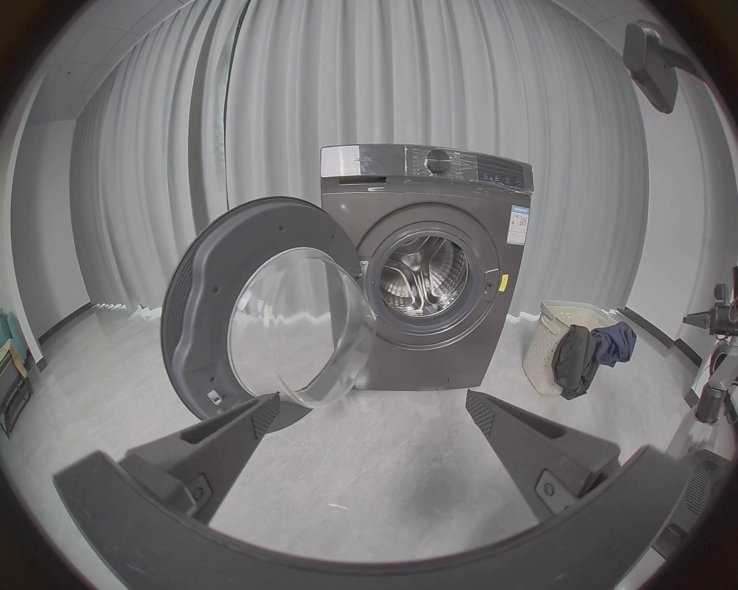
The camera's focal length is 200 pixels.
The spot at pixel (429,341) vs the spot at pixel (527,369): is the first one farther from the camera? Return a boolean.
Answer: False
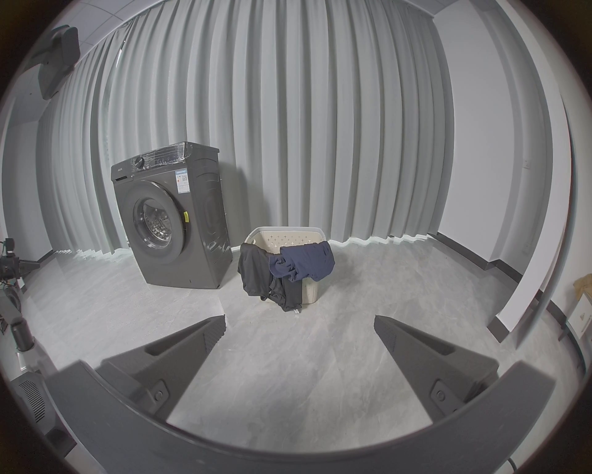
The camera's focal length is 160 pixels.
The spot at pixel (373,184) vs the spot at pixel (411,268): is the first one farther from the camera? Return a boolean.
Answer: True
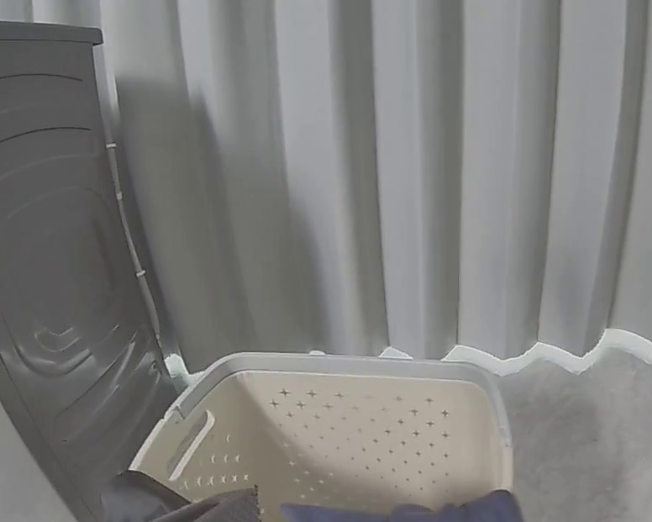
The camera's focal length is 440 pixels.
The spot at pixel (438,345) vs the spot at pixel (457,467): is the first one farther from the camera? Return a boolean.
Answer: True
